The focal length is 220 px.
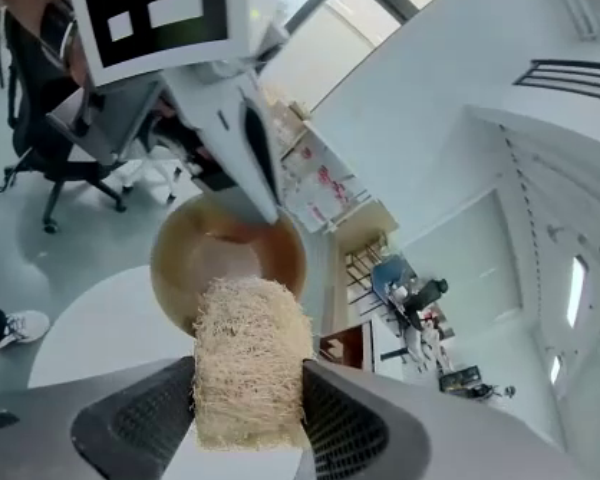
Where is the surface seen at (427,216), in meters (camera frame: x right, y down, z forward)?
(1.859, -0.351, 3.071)

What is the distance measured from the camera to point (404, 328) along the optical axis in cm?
393.4

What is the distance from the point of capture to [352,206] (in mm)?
2958

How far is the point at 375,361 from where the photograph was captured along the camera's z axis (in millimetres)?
1163

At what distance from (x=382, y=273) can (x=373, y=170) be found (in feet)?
4.518

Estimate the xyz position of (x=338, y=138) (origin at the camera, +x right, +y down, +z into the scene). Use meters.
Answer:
(0.505, -1.256, 2.637)

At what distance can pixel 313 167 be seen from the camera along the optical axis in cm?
244.8

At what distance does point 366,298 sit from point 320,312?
183.7cm

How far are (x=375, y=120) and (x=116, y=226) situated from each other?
282.2 centimetres

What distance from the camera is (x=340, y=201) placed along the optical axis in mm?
2320

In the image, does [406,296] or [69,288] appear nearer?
[69,288]

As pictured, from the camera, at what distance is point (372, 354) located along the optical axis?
4.016 feet

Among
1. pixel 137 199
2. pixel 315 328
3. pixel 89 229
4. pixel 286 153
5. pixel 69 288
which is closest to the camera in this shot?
pixel 69 288

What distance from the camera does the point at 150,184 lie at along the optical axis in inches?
46.76

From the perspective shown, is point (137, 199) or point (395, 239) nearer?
point (137, 199)

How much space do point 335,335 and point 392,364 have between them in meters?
0.450

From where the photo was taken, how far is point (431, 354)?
3.877 m

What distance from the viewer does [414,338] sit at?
371.9 centimetres

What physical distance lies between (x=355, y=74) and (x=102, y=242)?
9.583 feet

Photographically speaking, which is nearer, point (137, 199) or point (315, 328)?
point (137, 199)

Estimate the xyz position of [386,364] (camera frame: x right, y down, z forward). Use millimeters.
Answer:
(558, 740, 1211)

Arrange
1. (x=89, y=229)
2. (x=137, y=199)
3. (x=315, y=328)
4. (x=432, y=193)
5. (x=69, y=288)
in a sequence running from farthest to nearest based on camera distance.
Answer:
(x=432, y=193)
(x=315, y=328)
(x=137, y=199)
(x=89, y=229)
(x=69, y=288)

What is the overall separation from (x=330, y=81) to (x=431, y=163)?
5.340 feet
